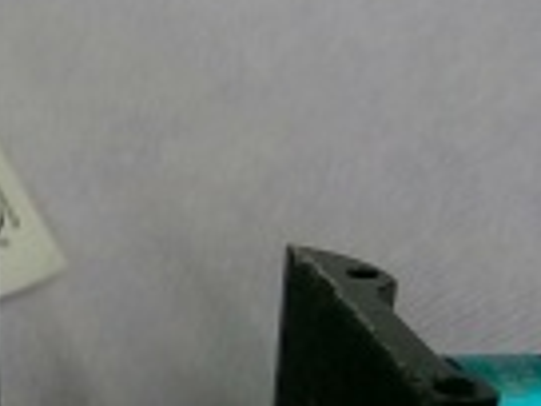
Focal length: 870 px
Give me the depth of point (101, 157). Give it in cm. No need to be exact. 14 cm
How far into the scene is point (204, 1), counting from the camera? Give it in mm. 159 mm
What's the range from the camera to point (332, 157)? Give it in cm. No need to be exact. 14 cm
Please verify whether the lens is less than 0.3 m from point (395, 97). yes
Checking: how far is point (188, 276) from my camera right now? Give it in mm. 128 mm
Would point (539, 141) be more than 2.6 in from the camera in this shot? yes
